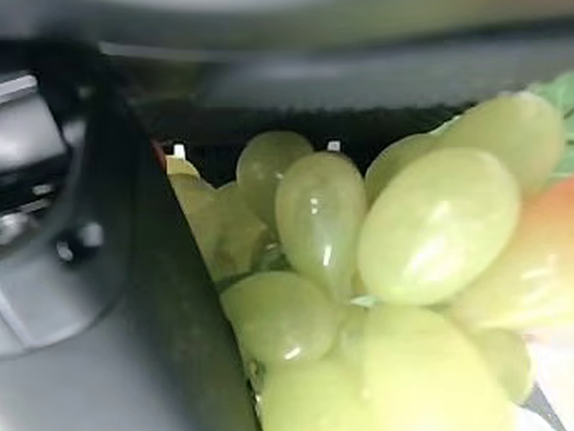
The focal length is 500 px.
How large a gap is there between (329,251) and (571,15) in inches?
1.90

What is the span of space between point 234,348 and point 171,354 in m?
0.02

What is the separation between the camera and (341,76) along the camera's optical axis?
0.06m

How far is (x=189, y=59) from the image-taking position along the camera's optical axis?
5.8 centimetres

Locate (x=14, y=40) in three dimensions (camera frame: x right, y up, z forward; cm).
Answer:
(-2.8, 1.8, 5.2)

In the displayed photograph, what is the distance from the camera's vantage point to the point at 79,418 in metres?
0.06

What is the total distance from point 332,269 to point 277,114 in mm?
31

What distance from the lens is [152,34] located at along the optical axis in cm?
5.4

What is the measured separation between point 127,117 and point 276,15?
0.02 metres

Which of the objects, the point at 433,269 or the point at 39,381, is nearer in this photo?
the point at 39,381

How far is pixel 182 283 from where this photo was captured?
68 millimetres

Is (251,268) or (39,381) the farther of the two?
(251,268)

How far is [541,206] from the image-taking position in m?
0.09

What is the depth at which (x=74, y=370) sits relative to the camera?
55mm

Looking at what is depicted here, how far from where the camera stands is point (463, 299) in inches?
3.67

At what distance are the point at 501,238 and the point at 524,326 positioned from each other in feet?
0.06

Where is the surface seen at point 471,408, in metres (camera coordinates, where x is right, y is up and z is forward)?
(0.031, -0.033, 0.085)

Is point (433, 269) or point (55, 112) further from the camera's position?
point (433, 269)

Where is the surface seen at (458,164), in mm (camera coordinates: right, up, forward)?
(28, 8, 89)

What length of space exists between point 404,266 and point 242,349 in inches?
1.27

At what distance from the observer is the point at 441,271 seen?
0.09m
